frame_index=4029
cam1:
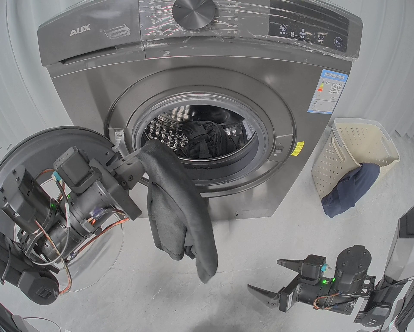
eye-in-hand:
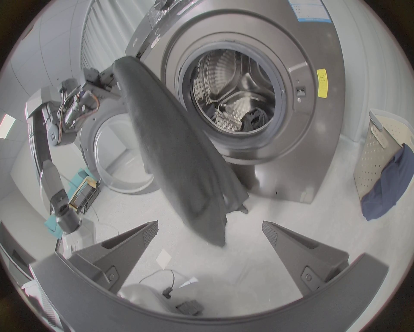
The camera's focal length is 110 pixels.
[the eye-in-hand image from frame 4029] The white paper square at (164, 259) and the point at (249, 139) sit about 69.3 centimetres from each other.
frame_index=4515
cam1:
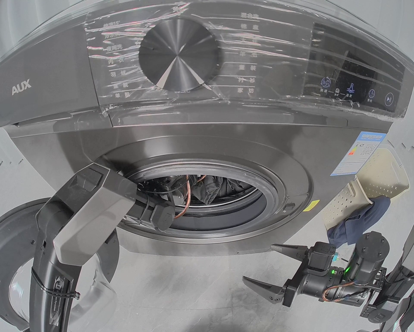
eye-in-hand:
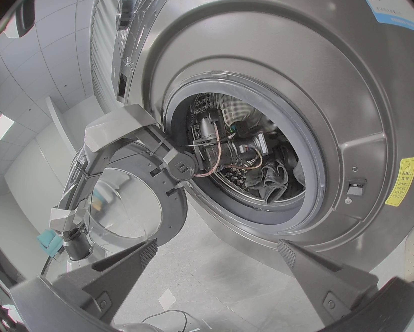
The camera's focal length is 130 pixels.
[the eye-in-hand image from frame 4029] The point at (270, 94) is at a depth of 40.8 centimetres.
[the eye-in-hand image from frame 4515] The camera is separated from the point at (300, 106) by 8.8 centimetres.
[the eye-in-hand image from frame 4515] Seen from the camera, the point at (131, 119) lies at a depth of 20.9 centimetres.
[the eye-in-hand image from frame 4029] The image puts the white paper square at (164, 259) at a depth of 46.4 centimetres.
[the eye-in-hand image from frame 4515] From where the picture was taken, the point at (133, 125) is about 20.8 centimetres away.
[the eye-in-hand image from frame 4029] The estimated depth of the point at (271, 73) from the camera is 16.3 centimetres.
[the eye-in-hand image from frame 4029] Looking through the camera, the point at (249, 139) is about 33.9 centimetres away.
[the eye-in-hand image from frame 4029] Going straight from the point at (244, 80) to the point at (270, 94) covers 13.4 centimetres.
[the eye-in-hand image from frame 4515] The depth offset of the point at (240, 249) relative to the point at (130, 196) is 12.2 centimetres.
